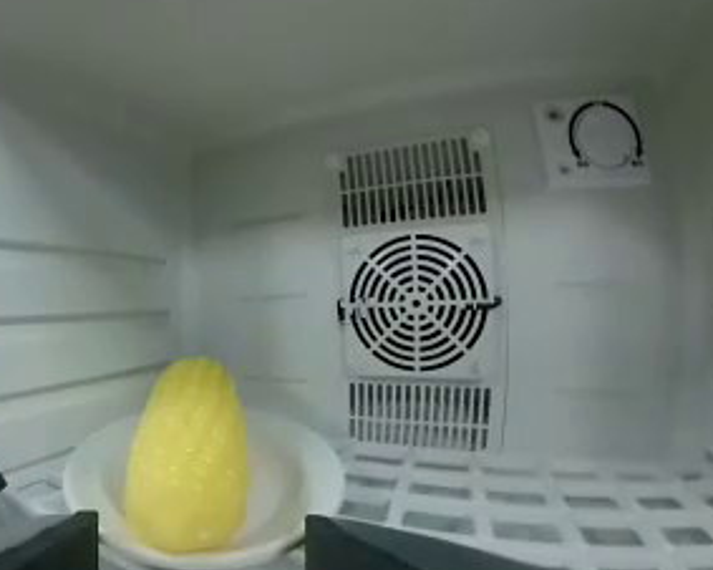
Question: checking depth order, pixel (56, 427) or the round fan grille @ (419, 298) nearer the camera?
Answer: Pixel (56, 427) is closest.

Question: Quick check: how far is pixel (283, 152) from the round fan grille @ (419, 298)?
Answer: Somewhere around 13.5 centimeters.

Question: Please tell me the depth of pixel (283, 152) as seen from the camera.
Answer: Somewhere near 26.5 centimeters.

Question: What's the z-distance of pixel (142, 356) from the camera?
Answer: It's 22.6 centimeters away.

Question: Along the camera's depth axis, how much farther is pixel (290, 152) than pixel (84, 69)?
Answer: By about 11.0 centimeters.

